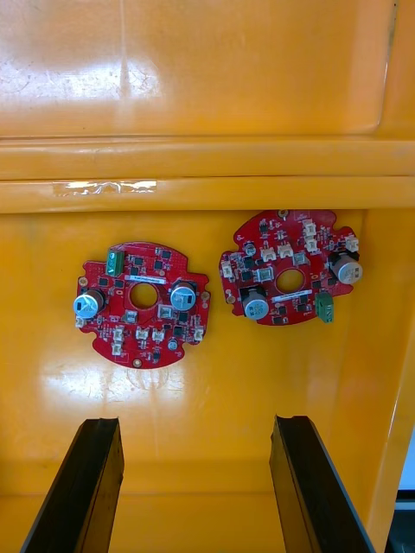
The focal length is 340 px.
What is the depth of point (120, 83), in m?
0.198
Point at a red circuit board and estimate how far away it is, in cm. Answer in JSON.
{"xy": [169, 268], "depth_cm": 23.3}
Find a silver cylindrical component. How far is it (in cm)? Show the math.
Location: (181, 296)
Edge pixels: (170, 296), (195, 296)
Span in the image = 195 - 170 = 25 px
True span ≈ 1.6 cm
Depth = focal length · true span / span in the image = 340 · 1.6 / 25 = 21.8 cm
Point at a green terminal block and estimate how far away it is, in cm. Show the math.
Location: (324, 306)
Edge pixels: (324, 292), (324, 321)
Span in the image = 321 - 292 = 29 px
True span ≈ 2.0 cm
Depth = focal length · true span / span in the image = 340 · 2.0 / 29 = 23.4 cm
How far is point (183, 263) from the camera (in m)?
0.232
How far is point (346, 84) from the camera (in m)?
0.198
